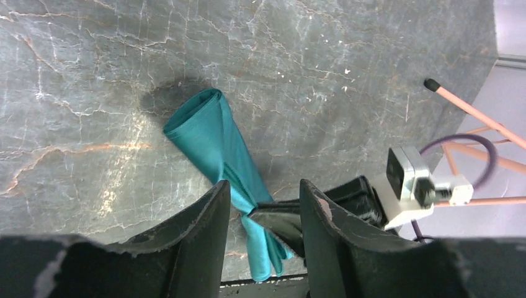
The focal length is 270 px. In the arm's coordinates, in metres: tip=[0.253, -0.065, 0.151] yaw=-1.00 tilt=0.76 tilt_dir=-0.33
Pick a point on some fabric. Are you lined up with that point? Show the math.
Fabric: pixel (201, 130)
Where the gripper would land if lowered vertically: (193, 132)
Gap right in the image: about 0.007 m
Gap up in the image: about 0.000 m
Image right, in the arm's axes = (cos(yaw), sin(yaw)) = (cos(-1.00), sin(-1.00)) = (0.540, -0.841)
Image up, in the arm's axes = (-sin(yaw), cos(yaw)) = (0.841, 0.540)
Move = gap right * image right + gap up * image up = 0.007 * (0.540, -0.841) + 0.000 * (0.841, 0.540) = (0.004, -0.006) m
New position = tip + move = (0.253, -0.065) + (0.004, -0.006) = (0.257, -0.071) m
Distance to move = sqrt(0.004^2 + (-0.006)^2) = 0.007 m
Lined up (within 0.02 m)? 0.007 < 0.02, so yes
